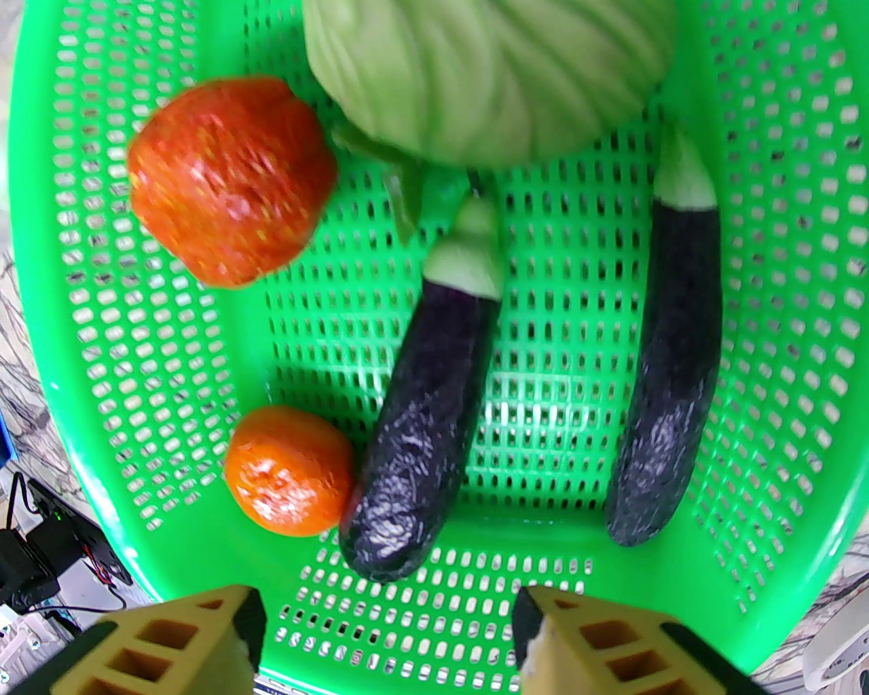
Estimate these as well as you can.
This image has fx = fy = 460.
Question: Is the gripper's aim off the cabbage located at (459, 83) by no more than 43mm?
Answer: no

Question: What's the approach distance from the fingertips to the cabbage located at (459, 83)? In millimeters, please. Roughly is fine. Just the number.
Answer: 36

Question: Looking through the gripper camera, what's the vertical distance between the gripper's aim line and the eggplant located at (680, 343)? In millimeters, please. Roughly is fine. Just the number. Positive means down.
Answer: -30

Question: Forward gap along the gripper's axis between gripper tips and the eggplant located at (680, 343)? In millimeters, please. Roughly is fine. Just the number.
Answer: 53

Question: How far across, left or right, is the eggplant located at (680, 343) from the jaws? In millimeters, please. Roughly is fine. Just the number. Positive means left.
Answer: -90

